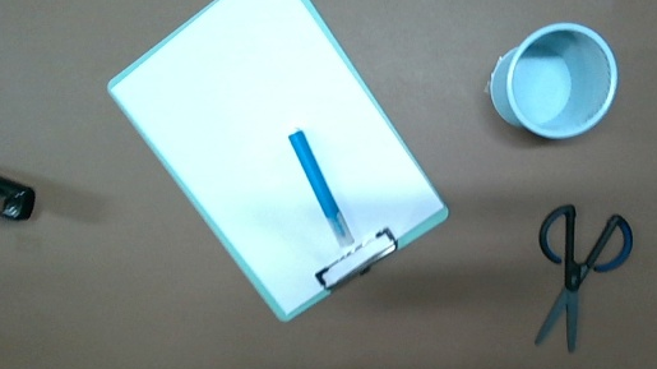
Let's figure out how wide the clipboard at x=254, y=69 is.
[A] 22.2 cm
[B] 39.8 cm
A

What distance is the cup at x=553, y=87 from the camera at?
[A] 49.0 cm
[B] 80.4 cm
A

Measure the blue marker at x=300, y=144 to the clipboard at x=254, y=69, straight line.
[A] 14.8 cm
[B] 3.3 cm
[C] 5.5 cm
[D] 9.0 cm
D

